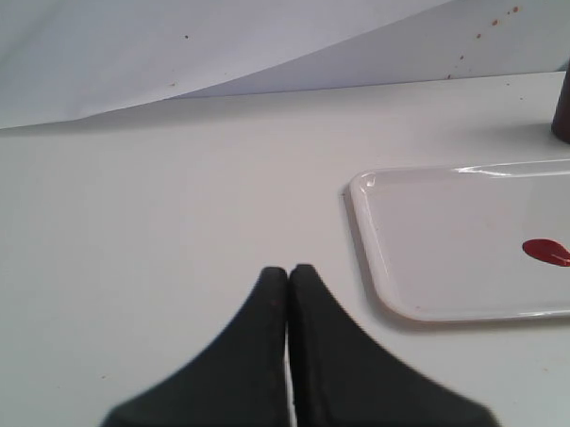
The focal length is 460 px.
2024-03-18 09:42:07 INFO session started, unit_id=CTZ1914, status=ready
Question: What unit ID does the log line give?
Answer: CTZ1914

Question: What's the spatial distance between the white tray near (436, 225) and the point at (477, 242)? A rough figure will do.
Answer: roughly 37 millimeters

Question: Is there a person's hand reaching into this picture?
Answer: No, there is no hand in the picture.

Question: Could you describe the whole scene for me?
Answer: A pale, mostly empty tabletop fills the view, with a shallow white tray on the right holding a small dark red item. A dark object is partly visible at the far right edge, and a plain light surface lies behind the table. A black, pointed shape, probably part of the gripper, rises from the bottom edge.

Question: What depth would a depth sensor at the camera report for the point at (181, 262)? A rough figure will do.
Answer: roughly 401 millimeters

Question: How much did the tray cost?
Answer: I can't tell from a photo.

Question: Can you see whether the point at (387, 78) or the point at (359, 256) is farther from the camera?
Answer: the point at (387, 78)

